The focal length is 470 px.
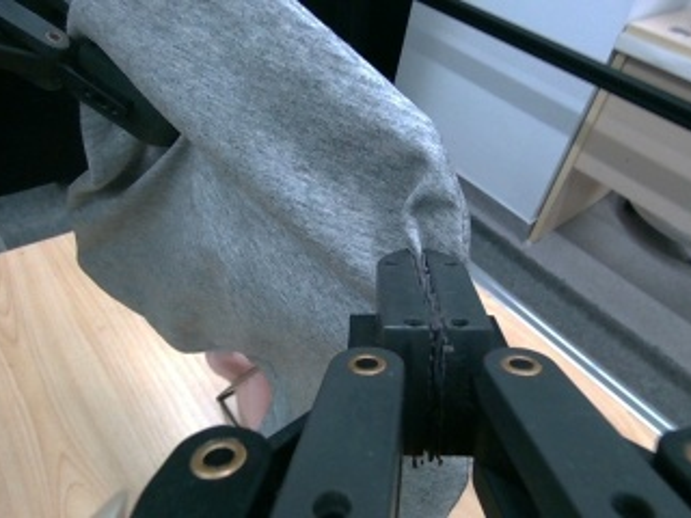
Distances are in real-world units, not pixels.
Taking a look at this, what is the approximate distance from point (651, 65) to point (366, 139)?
51.03 inches

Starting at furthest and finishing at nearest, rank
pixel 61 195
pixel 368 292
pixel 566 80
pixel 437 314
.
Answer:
pixel 61 195 → pixel 566 80 → pixel 368 292 → pixel 437 314

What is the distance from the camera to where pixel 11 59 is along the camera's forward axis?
16.9 centimetres

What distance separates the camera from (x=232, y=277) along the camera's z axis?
0.19 m

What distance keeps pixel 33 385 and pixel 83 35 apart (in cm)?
39.5

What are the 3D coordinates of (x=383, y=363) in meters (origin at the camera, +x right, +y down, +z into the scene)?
(0.006, 0.016, 0.071)

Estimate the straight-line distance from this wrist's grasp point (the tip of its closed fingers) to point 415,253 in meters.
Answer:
0.02

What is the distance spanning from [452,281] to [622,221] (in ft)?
6.46

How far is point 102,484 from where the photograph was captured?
0.40m

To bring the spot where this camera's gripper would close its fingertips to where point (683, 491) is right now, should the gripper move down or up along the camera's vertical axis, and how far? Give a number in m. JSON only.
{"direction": "down", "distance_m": 0.020}

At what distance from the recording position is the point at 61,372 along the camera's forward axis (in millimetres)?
465

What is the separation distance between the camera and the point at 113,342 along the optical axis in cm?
49.3

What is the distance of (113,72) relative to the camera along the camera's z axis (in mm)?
174

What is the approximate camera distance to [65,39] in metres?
0.17

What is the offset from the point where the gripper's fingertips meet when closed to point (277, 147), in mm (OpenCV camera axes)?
(-37, -40, 30)

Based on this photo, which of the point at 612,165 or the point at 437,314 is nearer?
the point at 437,314

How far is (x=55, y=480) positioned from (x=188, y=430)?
10.5 cm

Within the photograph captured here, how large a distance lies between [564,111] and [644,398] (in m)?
0.83

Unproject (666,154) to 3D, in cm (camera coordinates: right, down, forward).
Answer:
(85.6, -27.9, 118.9)

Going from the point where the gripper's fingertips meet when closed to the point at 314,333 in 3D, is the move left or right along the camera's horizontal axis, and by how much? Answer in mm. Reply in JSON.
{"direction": "left", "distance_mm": 27}

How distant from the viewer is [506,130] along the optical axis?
1.51 m

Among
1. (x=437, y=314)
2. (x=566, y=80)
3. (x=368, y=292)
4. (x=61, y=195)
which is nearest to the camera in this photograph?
(x=437, y=314)

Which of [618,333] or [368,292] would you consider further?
[618,333]

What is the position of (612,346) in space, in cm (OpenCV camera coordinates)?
(77.8, 25.6, 131.2)

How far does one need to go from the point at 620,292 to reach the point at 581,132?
54.2 cm

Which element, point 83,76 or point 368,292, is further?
point 83,76

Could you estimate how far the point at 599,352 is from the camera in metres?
1.29
